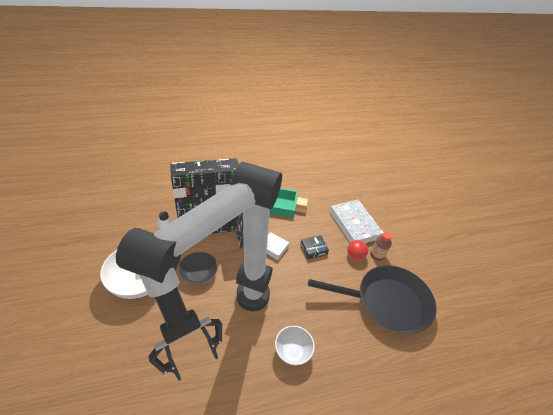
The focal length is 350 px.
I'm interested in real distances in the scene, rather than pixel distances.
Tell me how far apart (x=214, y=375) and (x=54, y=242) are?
71.5cm

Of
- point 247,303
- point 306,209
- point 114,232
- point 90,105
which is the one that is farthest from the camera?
point 90,105

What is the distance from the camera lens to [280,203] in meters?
1.42

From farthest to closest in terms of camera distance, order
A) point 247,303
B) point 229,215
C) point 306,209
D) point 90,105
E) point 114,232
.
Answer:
point 90,105
point 306,209
point 114,232
point 247,303
point 229,215

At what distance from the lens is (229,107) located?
74.47 inches

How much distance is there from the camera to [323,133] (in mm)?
1796

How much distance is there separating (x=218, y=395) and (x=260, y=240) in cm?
42.7

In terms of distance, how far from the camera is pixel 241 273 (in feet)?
3.27

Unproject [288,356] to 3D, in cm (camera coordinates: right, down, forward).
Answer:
(3.4, 41.8, 99.3)

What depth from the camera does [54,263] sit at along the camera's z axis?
3.727 ft

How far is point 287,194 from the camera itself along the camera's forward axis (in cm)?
143.1

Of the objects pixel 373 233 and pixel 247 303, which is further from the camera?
pixel 373 233

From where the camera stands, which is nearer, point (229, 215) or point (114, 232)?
point (229, 215)

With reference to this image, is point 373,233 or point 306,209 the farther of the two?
point 306,209

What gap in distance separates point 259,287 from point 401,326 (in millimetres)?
464

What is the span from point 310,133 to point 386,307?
0.97 m

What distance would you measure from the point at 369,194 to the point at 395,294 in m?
0.48

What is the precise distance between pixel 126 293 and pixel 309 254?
0.59 meters

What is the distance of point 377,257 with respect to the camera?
125.1cm

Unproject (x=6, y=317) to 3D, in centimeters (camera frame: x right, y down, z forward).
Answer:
(-76.4, 31.2, 100.2)

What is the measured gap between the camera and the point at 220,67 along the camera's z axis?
7.255 ft

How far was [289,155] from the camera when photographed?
1.65 metres

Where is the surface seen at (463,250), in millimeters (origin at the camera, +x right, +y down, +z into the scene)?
(704, 163, 1332)
